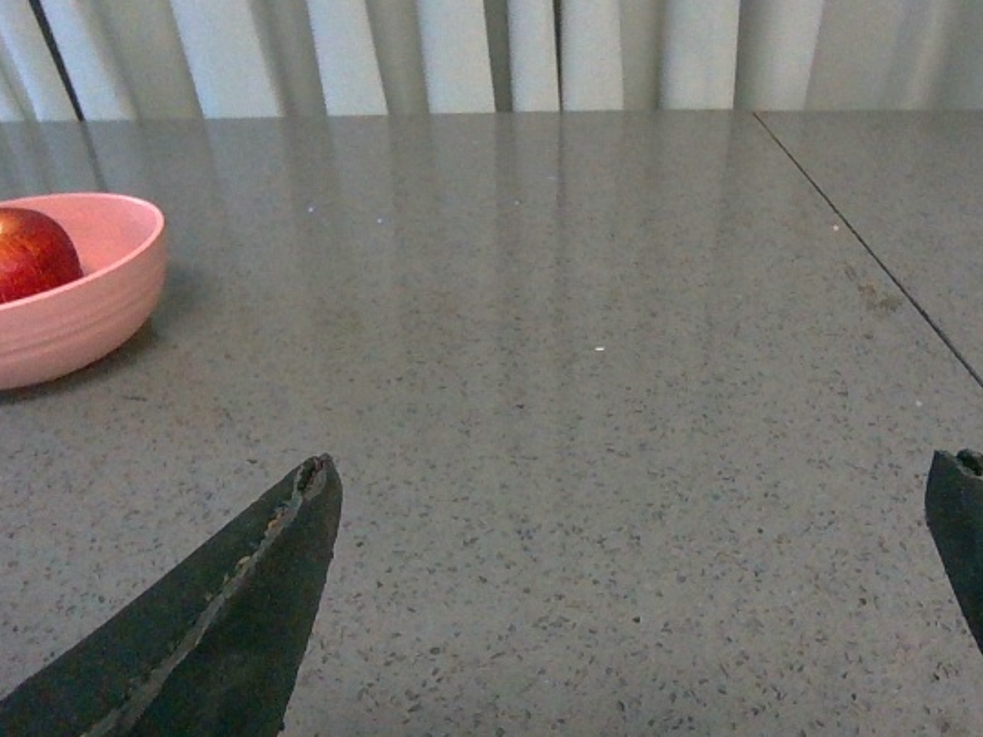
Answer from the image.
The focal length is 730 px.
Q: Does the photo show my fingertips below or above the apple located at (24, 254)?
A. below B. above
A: A. below
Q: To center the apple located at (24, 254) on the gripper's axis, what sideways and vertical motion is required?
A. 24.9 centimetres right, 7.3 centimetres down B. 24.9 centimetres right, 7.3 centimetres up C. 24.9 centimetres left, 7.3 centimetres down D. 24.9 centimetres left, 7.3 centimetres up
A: C. 24.9 centimetres left, 7.3 centimetres down
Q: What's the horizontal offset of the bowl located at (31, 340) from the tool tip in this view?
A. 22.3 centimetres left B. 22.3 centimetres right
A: A. 22.3 centimetres left
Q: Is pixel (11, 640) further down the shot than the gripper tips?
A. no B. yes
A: B. yes
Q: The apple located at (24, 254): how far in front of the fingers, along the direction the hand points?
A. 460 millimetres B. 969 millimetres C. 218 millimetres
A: C. 218 millimetres
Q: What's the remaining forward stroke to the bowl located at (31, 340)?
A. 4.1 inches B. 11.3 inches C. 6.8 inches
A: C. 6.8 inches
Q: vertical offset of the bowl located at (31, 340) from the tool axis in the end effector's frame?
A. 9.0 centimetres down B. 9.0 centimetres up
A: A. 9.0 centimetres down
